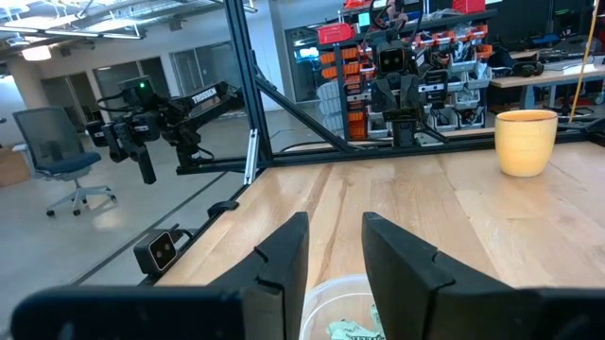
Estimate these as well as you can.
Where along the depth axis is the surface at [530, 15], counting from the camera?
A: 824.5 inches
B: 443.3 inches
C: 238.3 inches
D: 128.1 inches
D
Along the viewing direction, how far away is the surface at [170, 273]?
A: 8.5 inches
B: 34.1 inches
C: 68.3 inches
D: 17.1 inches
D
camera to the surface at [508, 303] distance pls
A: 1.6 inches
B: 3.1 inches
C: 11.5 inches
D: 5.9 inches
A
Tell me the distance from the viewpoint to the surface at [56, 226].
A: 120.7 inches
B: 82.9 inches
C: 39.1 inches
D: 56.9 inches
A
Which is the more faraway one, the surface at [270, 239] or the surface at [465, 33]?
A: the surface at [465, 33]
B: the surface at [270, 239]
A
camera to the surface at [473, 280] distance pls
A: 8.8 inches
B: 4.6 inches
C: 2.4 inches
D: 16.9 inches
C
